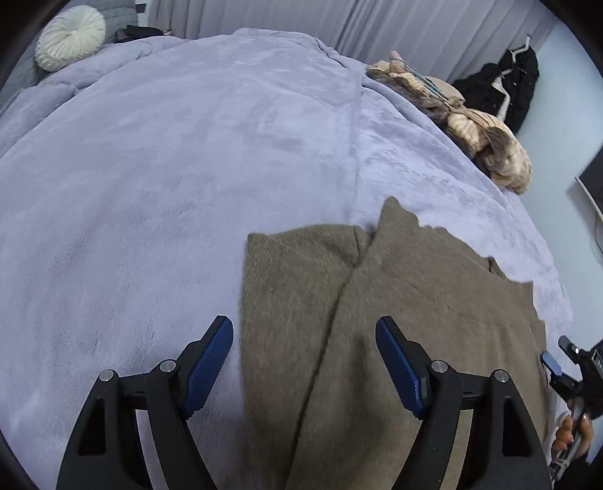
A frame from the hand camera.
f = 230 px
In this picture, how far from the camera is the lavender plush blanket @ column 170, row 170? 17.5 centimetres or so.
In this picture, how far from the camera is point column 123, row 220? 13.9 centimetres or so.
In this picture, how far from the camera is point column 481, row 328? 18.7 centimetres or so.
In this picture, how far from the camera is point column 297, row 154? 24.2 centimetres or so.
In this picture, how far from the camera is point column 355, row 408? 11.7 centimetres or so.
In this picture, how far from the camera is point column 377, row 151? 30.5 centimetres or so.
